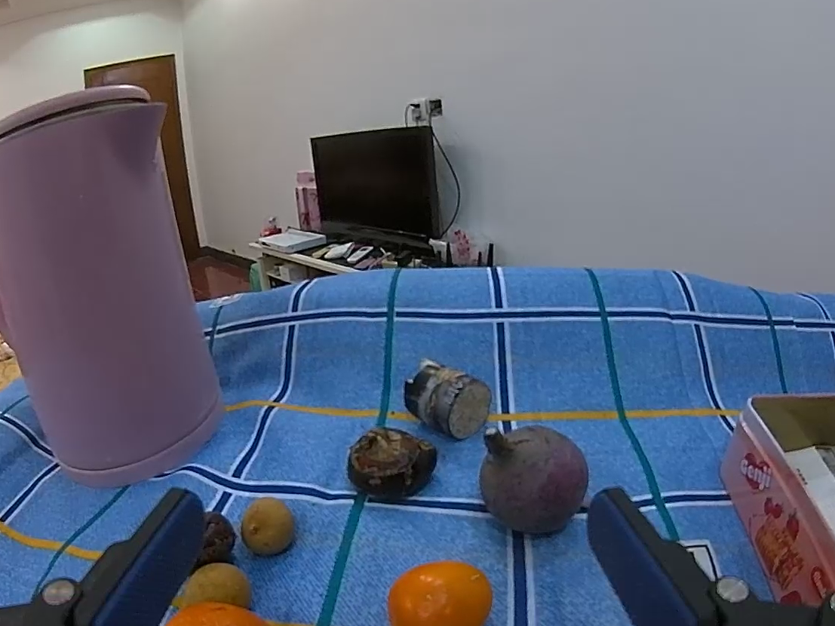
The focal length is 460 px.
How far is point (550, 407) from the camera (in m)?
0.288
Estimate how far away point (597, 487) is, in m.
0.222
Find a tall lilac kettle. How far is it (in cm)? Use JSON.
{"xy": [95, 291], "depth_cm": 21.0}
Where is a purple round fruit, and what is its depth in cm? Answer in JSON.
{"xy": [532, 480], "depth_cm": 18.6}
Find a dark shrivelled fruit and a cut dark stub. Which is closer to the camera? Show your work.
Dark shrivelled fruit: pixel (391, 461), depth ≈ 22.4 cm
Cut dark stub: pixel (447, 398), depth ≈ 26.1 cm
Compare the depths: 22.4 < 26.1
Answer: dark shrivelled fruit
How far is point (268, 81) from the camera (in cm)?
243.1
